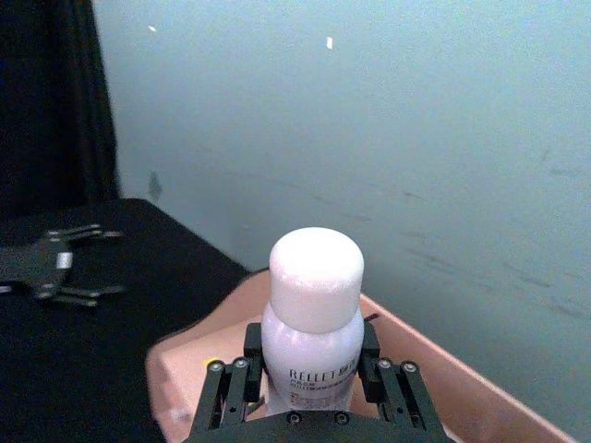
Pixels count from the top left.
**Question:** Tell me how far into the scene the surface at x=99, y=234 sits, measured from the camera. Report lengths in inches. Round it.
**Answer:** 16 in.

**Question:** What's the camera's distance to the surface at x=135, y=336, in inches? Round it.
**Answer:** 18 in.

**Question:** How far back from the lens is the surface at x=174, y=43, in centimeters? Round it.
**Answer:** 63 cm.

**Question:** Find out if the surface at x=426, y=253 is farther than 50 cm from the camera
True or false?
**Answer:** False.

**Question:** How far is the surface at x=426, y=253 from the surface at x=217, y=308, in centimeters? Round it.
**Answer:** 22 cm.

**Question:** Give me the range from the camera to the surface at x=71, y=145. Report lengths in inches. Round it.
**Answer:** 34 in.

